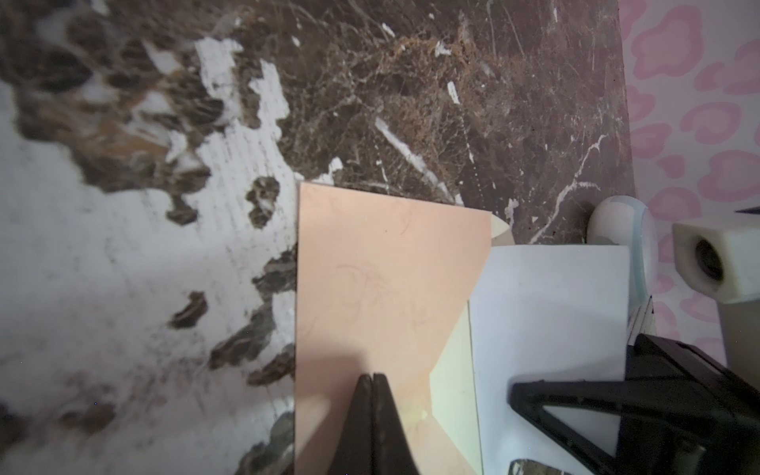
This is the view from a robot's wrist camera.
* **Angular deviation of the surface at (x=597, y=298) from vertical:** 41 degrees
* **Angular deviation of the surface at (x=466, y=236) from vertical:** 87 degrees
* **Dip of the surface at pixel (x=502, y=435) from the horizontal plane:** 3 degrees
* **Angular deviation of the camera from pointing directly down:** 39 degrees
